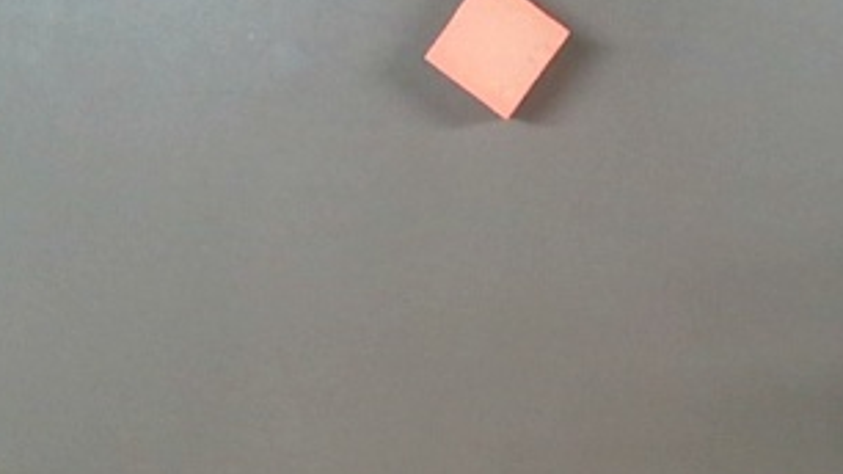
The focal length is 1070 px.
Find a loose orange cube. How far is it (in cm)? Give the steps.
Pixel: (500, 42)
Edges: (463, 91), (530, 0)
Apparent size = √((530 − 463)² + (91 − 0)²) = 113 px
Physical size ≈ 6.4 cm
Distance = focal length × physical size / apparent size = 1070 × 6.4 / 113 = 60.6 cm
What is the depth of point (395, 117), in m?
0.68
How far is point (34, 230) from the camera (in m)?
0.69
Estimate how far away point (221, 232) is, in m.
0.69
